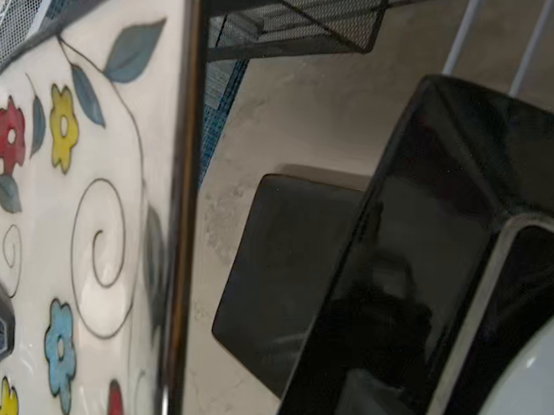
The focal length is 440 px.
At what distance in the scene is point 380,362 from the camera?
0.582 feet

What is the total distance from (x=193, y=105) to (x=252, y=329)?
1.460 feet

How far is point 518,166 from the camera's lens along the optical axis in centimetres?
17.8

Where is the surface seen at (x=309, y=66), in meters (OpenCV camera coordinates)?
(0.039, -0.181, 0.620)

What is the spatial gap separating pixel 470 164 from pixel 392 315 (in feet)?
0.183

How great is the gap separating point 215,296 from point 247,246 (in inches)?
3.91

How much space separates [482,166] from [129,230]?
12.3cm

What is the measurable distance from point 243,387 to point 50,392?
39.0 centimetres

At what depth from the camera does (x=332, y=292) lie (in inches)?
7.09

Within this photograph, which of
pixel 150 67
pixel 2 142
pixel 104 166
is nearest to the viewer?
pixel 150 67

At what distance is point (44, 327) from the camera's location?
17.1 cm

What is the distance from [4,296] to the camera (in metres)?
0.212

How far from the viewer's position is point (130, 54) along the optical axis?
0.393 ft

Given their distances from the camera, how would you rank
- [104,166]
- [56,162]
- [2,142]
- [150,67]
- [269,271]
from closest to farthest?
[150,67] < [104,166] < [56,162] < [2,142] < [269,271]

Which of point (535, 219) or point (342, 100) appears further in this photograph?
point (342, 100)

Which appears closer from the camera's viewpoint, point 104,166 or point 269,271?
point 104,166

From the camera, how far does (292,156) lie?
59.0cm

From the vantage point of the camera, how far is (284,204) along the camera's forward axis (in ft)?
1.773

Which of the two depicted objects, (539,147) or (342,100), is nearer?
(539,147)

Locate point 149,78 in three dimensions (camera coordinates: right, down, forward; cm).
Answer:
(-3.4, -3.3, 11.3)

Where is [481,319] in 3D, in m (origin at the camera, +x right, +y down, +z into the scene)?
(0.063, 0.032, 0.175)

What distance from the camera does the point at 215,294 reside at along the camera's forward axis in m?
0.626

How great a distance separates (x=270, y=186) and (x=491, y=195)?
1.321ft
